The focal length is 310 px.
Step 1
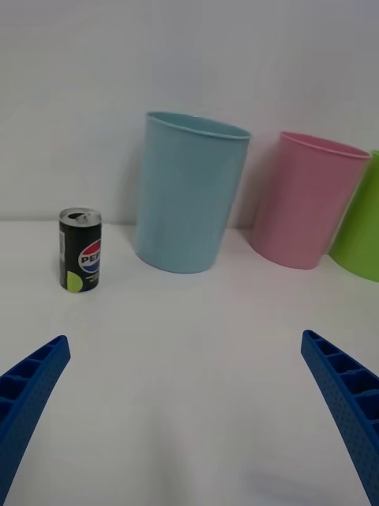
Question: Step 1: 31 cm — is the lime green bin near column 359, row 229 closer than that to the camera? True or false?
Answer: False.

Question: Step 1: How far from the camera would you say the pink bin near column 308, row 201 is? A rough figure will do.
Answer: 53 cm.

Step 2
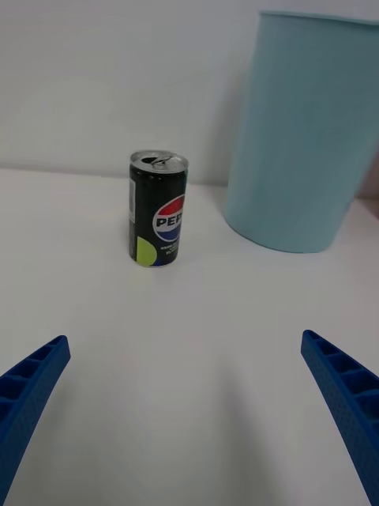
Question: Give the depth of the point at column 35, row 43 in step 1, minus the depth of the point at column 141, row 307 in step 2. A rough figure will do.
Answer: 18 cm.

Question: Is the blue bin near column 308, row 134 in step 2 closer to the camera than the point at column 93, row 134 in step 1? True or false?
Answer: True.

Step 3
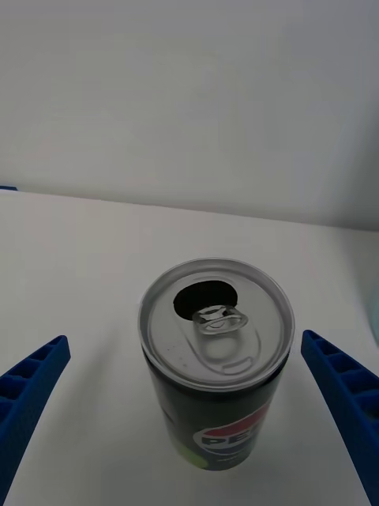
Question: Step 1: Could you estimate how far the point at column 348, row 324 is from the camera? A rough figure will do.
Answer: 47 cm.

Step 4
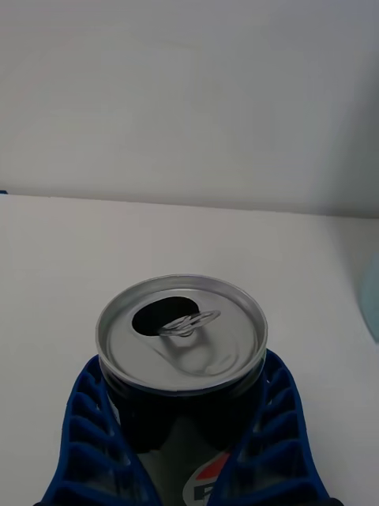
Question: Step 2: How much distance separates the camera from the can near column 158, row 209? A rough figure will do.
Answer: 27 cm.

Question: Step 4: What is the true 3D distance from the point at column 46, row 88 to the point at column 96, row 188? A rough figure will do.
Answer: 10 cm.

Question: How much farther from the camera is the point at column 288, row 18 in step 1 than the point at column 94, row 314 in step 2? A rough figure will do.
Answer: 26 cm.

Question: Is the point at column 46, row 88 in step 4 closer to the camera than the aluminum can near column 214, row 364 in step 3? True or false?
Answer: False.

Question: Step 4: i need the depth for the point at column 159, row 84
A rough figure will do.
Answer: 25 cm.

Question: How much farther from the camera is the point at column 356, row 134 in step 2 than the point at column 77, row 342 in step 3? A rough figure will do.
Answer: 7 cm.

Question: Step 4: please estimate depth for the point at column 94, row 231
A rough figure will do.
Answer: 30 cm.

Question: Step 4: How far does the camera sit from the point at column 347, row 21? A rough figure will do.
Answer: 20 cm.

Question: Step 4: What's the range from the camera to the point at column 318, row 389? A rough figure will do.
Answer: 18 cm.

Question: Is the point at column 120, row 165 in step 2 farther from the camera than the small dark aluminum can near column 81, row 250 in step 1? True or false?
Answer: True.

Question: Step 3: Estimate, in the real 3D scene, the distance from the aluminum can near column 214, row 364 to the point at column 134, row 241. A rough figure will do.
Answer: 21 cm.

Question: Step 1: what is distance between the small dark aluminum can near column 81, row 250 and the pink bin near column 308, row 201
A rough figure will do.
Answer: 38 cm.

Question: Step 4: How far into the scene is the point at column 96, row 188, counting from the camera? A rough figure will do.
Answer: 34 cm.

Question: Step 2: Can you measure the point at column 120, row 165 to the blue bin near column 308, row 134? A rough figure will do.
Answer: 29 cm.

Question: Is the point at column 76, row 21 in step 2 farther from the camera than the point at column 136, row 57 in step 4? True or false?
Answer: True.

